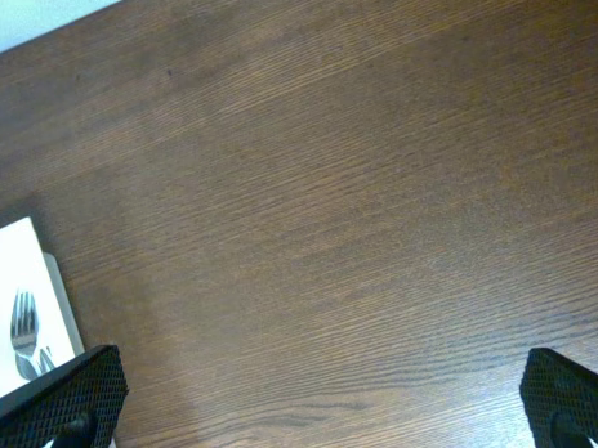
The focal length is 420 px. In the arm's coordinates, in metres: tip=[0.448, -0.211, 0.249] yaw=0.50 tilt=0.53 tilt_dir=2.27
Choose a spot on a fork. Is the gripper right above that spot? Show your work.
Fork: at (26, 318)
Spot straight below the gripper: (354, 285)
Gap right in the picture ~ -0.284 m
Gap up in the picture ~ -0.033 m
Picture right, in the arm's axes = (cos(yaw), sin(yaw)) = (cos(0.50), sin(0.50)) = (0.878, 0.479)
Picture up, in the arm's axes = (-sin(yaw), cos(yaw)) = (-0.479, 0.878)
Move = gap right * picture right + gap up * picture up = -0.284 * (0.878, 0.479) + (-0.033) * (-0.479, 0.878) = (-0.234, -0.165) m
Target = tip + move = (0.448, -0.211) + (-0.234, -0.165) = (0.214, -0.376) m
Length of the move = sqrt((-0.234)**2 + (-0.165)**2) = 0.286 m
Lined up (within 0.02 m)? 0.286 >= 0.02, so no
